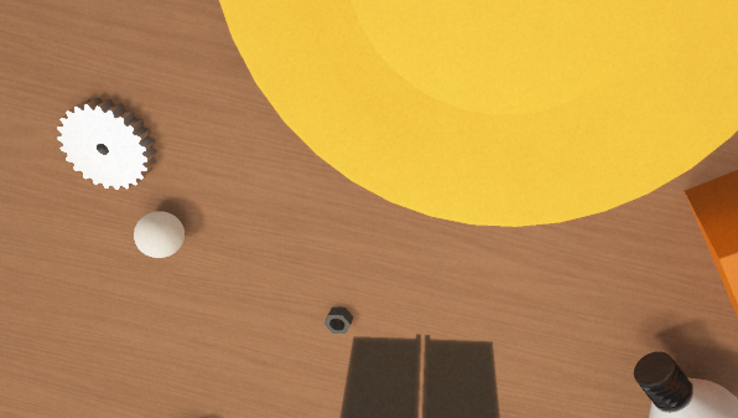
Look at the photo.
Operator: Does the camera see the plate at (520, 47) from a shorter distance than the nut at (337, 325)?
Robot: Yes.
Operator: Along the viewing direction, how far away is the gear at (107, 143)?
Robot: 35.8 cm.
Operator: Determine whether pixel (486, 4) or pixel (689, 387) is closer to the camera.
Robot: That would be pixel (486, 4).
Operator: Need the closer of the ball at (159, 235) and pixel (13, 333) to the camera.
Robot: The ball at (159, 235) sits closer.
